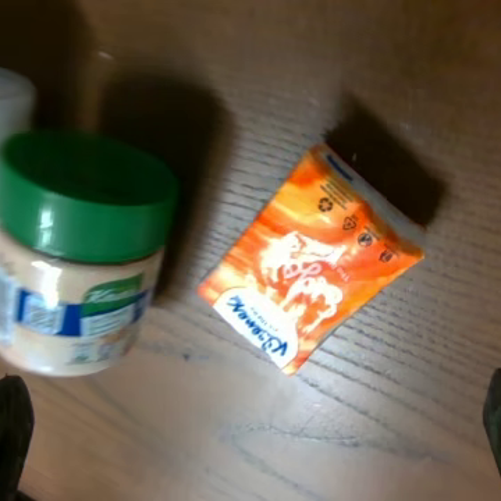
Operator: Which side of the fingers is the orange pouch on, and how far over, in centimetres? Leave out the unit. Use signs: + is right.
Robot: +2.4
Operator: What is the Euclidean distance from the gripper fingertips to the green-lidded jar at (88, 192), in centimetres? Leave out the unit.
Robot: 9.3
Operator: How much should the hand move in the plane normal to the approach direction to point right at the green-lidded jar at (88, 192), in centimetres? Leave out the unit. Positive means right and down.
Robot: [-5.4, -2.6]
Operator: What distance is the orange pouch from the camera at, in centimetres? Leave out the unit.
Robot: 14.9
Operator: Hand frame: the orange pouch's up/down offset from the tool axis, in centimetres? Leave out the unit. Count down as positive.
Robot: -0.8
